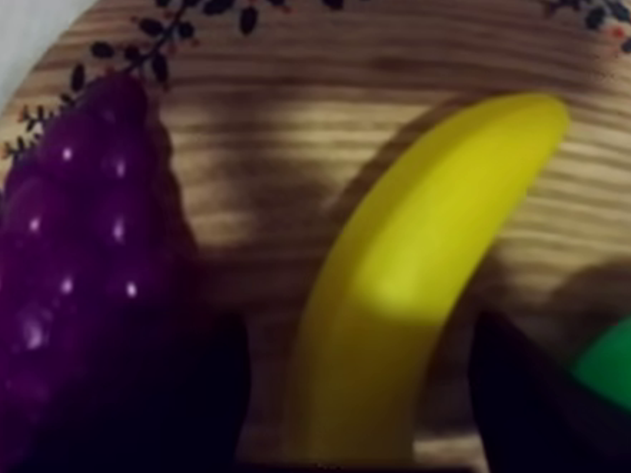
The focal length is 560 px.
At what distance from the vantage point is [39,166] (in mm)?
115

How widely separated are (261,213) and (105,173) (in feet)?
0.148

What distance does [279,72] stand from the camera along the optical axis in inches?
5.52

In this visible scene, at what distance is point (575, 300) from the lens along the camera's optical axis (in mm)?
144

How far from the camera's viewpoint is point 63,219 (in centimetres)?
11.2

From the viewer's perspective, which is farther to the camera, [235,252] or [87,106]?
[235,252]

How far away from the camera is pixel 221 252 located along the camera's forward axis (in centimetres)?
15.0

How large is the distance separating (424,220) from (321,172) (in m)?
0.042

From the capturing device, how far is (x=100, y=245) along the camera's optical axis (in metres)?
0.116

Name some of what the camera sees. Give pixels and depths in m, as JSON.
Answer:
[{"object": "curved yellow toy banana", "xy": [415, 275], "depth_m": 0.112}]

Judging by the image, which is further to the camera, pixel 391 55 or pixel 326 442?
pixel 391 55

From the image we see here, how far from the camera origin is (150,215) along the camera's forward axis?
0.412 feet

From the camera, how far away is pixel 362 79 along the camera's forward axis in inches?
5.50

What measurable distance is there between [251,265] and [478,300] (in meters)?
0.062

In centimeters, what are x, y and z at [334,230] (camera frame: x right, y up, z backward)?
(0.5, 0.2, -14.8)

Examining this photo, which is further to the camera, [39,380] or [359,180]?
[359,180]

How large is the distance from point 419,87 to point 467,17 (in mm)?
23

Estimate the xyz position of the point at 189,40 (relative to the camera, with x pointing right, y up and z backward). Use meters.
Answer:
(-0.034, 0.051, -0.138)
